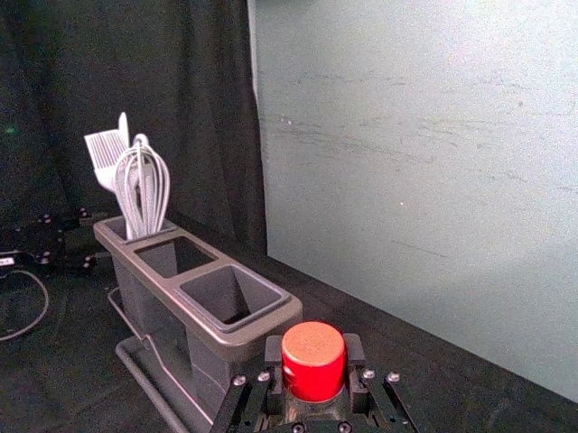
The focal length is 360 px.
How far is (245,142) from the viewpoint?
0.966 metres

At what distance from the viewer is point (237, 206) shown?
104.2 cm

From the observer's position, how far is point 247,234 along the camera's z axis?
42.10 inches

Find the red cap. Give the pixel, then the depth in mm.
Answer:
(313,356), 136 mm

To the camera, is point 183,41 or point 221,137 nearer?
point 183,41

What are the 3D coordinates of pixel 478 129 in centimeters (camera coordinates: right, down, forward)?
(32.7, -15.1, 60.8)

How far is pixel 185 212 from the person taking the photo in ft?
3.310

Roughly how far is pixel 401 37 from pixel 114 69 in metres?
0.618

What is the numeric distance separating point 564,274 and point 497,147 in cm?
23.7

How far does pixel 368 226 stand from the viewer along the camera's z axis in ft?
2.717

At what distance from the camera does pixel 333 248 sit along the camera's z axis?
3.033 feet

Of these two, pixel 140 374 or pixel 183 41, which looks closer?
pixel 140 374

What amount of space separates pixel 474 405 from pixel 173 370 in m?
0.302

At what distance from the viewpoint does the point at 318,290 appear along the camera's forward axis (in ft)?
1.693

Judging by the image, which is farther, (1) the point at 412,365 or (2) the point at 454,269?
(2) the point at 454,269

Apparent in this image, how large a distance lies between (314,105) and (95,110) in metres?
0.502

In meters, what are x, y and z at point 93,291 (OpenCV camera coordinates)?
(-0.288, 0.110, 0.521)

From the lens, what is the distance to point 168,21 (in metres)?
0.821
